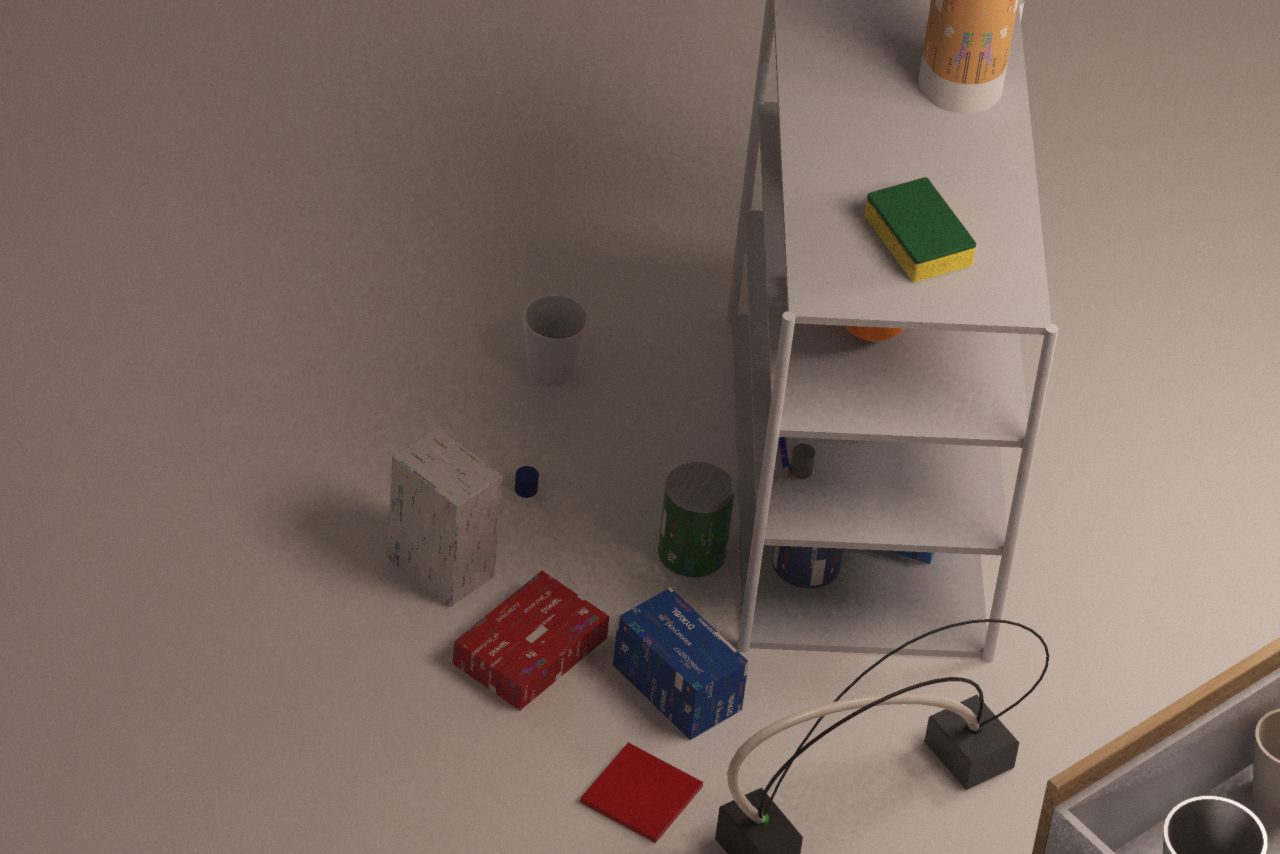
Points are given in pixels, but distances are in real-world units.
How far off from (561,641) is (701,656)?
156 mm

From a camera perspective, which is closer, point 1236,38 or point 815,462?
point 815,462

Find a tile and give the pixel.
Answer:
[641,792]

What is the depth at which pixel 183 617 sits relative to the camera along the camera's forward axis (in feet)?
16.384

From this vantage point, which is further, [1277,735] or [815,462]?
[815,462]

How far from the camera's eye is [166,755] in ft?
15.946

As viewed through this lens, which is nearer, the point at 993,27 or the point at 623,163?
the point at 993,27

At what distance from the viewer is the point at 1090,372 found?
535.6 centimetres

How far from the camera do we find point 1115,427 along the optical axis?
5.297 metres

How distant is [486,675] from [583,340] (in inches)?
18.72

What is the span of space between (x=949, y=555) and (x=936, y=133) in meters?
0.508

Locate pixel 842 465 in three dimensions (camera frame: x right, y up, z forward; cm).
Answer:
(21.3, -4.0, 498.5)

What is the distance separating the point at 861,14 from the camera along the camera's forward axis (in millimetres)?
4999

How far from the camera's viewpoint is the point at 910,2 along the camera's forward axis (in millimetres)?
5019

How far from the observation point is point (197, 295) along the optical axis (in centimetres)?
533.2

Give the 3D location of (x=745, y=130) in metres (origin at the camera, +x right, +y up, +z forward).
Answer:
(0.125, 0.350, 5.596)

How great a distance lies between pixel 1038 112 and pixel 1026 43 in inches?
4.90

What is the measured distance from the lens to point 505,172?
5513 millimetres
